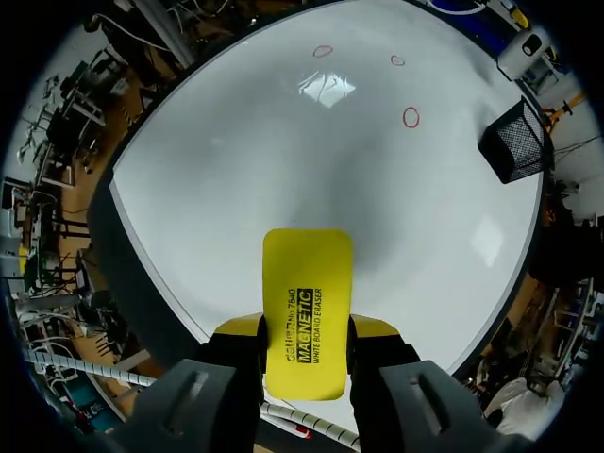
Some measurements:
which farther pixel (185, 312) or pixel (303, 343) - pixel (185, 312)
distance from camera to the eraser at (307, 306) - 9.2cm
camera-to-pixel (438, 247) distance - 17.3cm
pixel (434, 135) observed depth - 18.2cm
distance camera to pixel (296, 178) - 18.7cm
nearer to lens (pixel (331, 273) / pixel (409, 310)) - pixel (331, 273)
